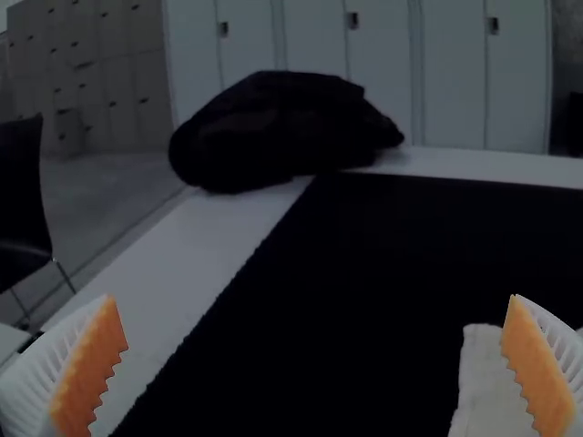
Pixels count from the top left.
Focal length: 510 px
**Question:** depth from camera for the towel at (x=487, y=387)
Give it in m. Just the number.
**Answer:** 0.38

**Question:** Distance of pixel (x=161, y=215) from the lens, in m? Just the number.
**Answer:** 2.96

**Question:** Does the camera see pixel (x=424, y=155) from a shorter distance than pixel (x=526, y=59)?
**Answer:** Yes

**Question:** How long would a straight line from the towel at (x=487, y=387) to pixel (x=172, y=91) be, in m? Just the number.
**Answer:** 3.90

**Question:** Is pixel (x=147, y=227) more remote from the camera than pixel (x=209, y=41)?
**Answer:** No

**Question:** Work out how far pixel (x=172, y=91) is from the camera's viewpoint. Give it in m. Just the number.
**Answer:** 3.82

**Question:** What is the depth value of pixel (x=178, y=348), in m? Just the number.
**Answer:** 0.45

